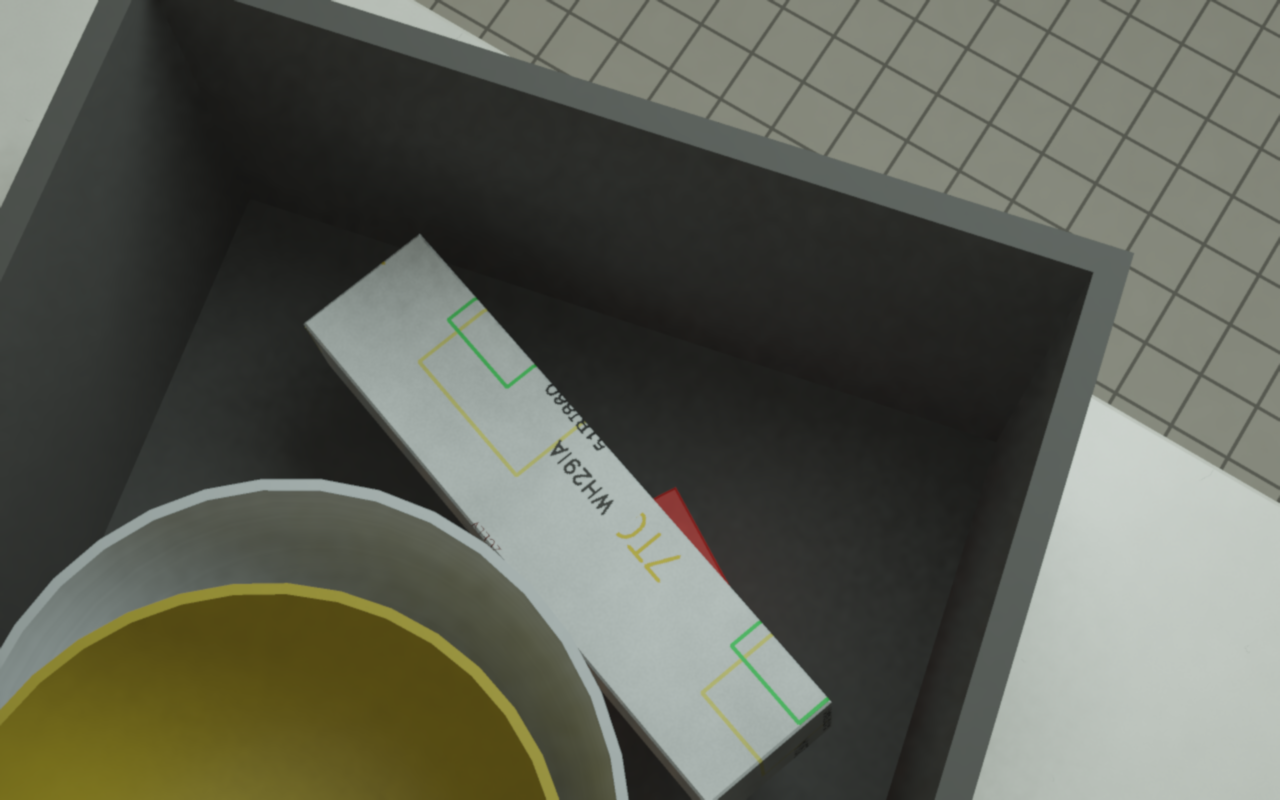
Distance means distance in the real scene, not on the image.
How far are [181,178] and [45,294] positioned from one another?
9.2 centimetres

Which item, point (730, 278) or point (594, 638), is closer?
point (594, 638)

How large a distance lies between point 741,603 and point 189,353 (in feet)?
0.779

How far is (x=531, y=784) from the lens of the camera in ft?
1.802

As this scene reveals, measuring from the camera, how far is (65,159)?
588mm

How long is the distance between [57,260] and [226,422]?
139 mm

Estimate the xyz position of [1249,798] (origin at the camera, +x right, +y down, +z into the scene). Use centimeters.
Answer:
(20.3, 13.3, 69.7)

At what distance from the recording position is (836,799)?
69.5 cm

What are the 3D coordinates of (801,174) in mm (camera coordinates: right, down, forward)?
(45, -63, 581)

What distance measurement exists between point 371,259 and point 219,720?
0.216m

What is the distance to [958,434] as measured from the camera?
2.403 feet

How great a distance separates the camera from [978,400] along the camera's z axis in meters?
0.698

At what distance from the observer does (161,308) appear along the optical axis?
70.5 centimetres

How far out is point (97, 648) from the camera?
1.810 ft

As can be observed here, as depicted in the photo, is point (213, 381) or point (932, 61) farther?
point (932, 61)

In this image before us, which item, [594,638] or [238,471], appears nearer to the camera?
[594,638]

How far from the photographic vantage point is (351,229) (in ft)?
2.471
